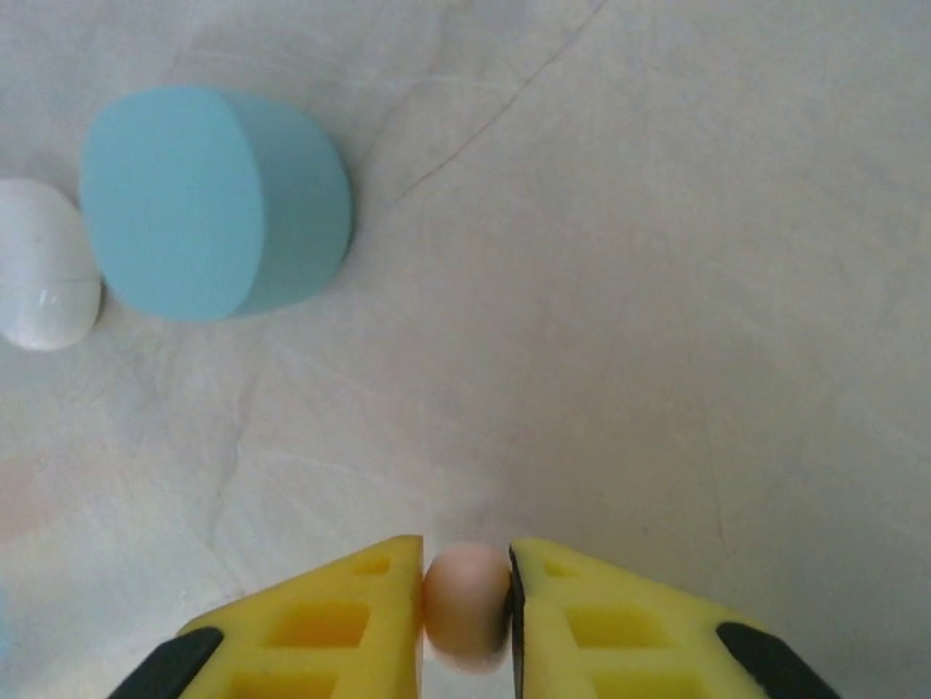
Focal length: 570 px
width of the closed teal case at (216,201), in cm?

3.7

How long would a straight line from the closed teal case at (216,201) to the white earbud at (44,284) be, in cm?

9.5

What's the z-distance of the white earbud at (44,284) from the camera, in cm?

15.3

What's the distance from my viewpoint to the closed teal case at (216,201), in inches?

3.6

